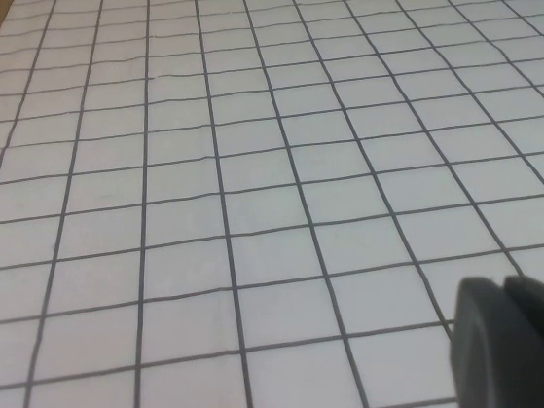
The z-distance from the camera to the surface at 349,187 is 36.6 centimetres.
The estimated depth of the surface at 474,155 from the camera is 38.6 centimetres.
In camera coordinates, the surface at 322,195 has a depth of 36.1 centimetres.
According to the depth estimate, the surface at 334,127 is 41.9 centimetres from the camera.
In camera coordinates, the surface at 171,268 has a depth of 32.0 centimetres.
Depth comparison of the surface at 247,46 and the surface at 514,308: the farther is the surface at 247,46.
